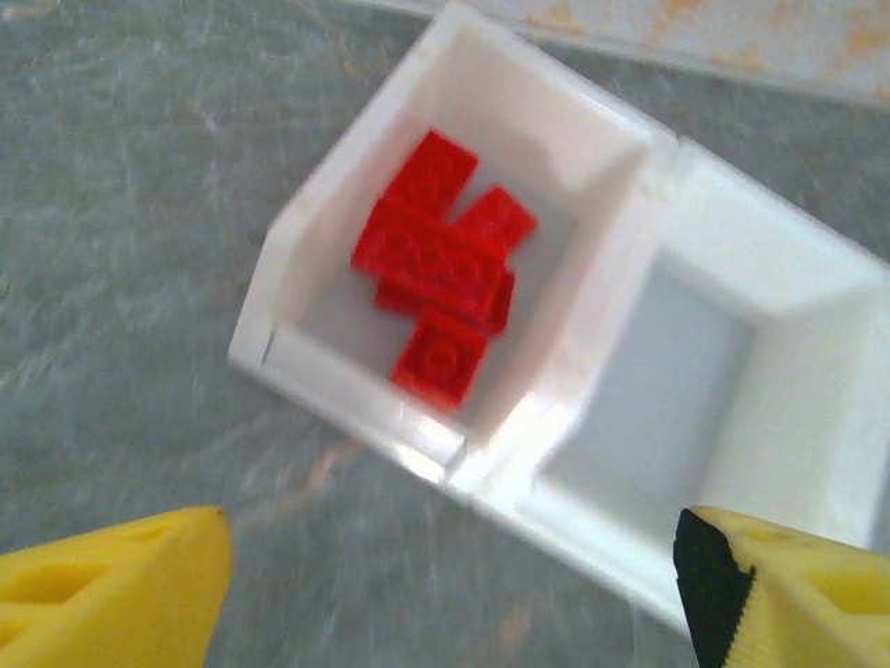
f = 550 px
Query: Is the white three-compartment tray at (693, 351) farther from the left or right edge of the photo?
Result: Left.
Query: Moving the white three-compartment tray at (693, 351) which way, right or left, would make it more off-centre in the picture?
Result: Right.
